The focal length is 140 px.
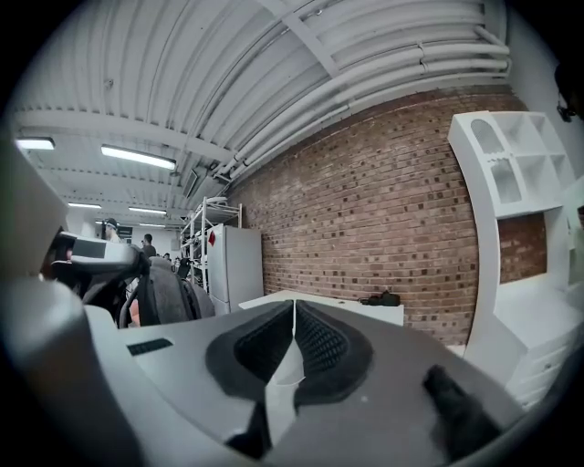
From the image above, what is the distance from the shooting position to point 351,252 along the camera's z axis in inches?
43.80

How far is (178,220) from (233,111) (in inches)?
185.74

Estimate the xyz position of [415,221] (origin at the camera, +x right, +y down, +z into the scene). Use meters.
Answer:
(0.869, -0.088, 0.811)

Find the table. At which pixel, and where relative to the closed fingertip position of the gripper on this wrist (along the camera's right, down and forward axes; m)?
(388, 314), offset (0.608, 0.472, 0.612)

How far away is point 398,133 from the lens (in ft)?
2.829

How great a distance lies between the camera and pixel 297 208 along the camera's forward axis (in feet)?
4.960

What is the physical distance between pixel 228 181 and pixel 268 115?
1.396 m

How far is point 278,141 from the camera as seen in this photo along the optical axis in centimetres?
149.2

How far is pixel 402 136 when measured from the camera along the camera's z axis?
84.0 centimetres

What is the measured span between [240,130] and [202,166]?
1229mm

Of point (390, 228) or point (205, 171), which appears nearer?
point (390, 228)

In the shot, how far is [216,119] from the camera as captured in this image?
4.527 feet

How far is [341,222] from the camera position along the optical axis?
1.185 meters

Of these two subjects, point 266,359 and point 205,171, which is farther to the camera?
point 205,171

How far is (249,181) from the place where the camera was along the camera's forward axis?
7.344 ft

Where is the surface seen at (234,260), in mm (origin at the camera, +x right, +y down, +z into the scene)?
(-680, 301, 1438)

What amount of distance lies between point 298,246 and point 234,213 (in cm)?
136.0

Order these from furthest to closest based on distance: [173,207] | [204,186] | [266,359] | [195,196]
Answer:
[173,207] > [195,196] > [204,186] > [266,359]
